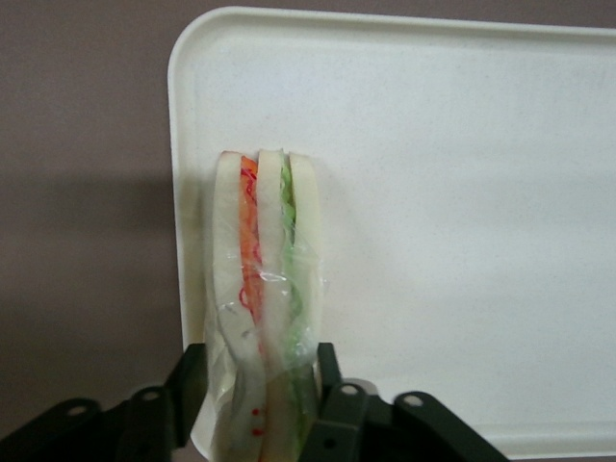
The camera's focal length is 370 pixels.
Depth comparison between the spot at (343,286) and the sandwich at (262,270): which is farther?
The more distant is the spot at (343,286).
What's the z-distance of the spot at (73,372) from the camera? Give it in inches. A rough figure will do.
Somewhere near 9 inches.
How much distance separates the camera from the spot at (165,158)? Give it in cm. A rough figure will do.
Approximately 20 centimeters.
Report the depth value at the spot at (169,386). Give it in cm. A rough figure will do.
That's 12 centimeters.
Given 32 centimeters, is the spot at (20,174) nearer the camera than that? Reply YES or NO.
YES
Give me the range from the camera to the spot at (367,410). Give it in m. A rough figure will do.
Its depth is about 0.10 meters.
